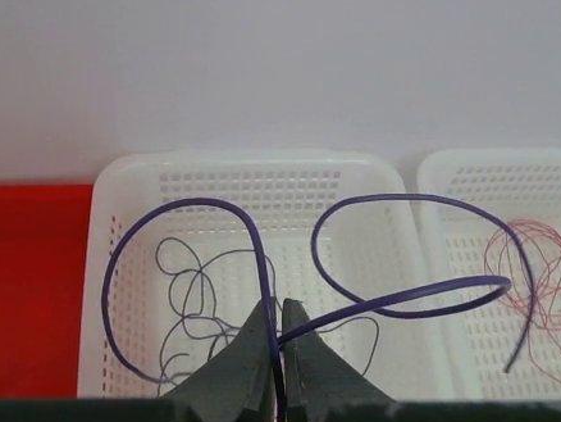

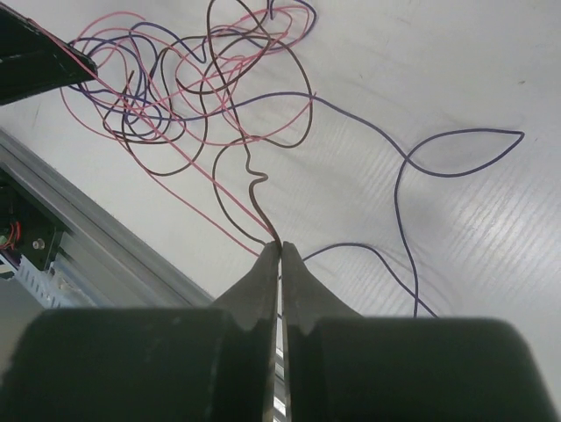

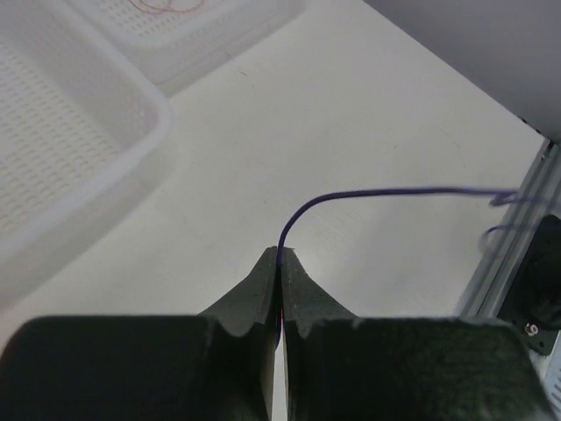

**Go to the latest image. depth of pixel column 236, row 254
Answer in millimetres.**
384 millimeters

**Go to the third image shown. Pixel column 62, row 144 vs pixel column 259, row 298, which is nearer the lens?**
pixel column 259, row 298

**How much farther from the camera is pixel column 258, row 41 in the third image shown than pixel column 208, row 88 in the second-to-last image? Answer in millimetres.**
191 millimeters

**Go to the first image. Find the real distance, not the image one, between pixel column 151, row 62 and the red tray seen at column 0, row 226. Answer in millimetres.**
235 millimeters

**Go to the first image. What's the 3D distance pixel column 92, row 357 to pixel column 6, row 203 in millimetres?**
177 millimeters

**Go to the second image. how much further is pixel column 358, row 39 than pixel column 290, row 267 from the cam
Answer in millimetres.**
135 millimeters

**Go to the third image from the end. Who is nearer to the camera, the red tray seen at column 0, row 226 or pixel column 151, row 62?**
pixel column 151, row 62

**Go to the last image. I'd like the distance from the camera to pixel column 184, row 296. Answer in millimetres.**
359 millimeters

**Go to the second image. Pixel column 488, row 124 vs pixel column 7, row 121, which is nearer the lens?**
pixel column 488, row 124

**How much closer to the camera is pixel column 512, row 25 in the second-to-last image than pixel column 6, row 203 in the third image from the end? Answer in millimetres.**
229 millimeters

